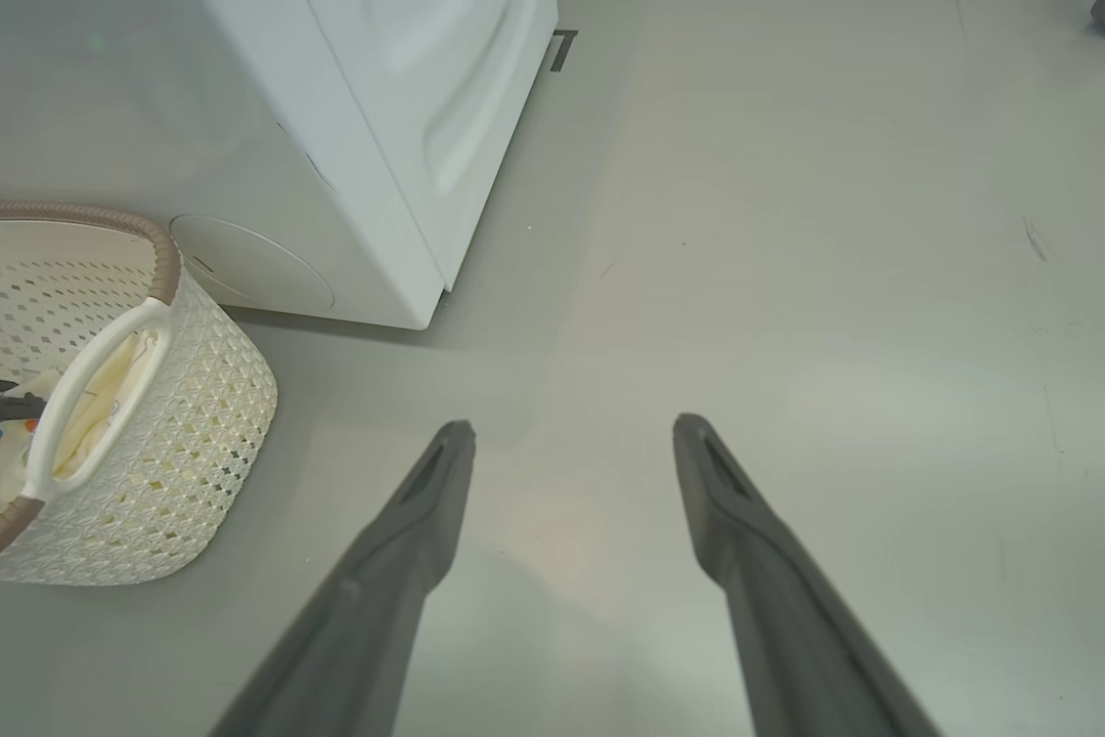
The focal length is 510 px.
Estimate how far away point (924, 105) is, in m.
0.504
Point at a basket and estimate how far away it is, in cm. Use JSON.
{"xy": [50, 277], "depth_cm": 33.8}
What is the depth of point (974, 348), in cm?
37.4
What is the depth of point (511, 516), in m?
0.337
